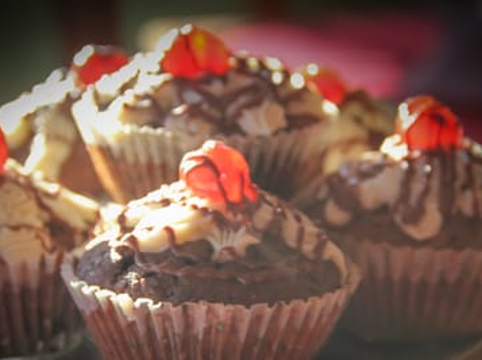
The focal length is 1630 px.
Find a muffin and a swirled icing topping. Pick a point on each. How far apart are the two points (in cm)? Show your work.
Muffin: at (208, 289), depth ≈ 40.3 cm
Swirled icing topping: at (216, 225), depth ≈ 40.6 cm
Difference in the image plane ≈ 1.6 cm
Depth difference = 40.6 - 40.3 = 0.3 cm
Total distance = √(difference in the image plane² + depth difference²) = √(1.6² + 0.3²) = 1.6 cm
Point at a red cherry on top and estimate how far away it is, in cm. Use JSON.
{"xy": [218, 174], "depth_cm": 40.5}
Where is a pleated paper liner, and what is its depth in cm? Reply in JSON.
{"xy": [205, 344], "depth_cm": 40.7}
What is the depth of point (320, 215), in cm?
45.4
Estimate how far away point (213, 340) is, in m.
0.406
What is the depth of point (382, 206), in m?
0.455
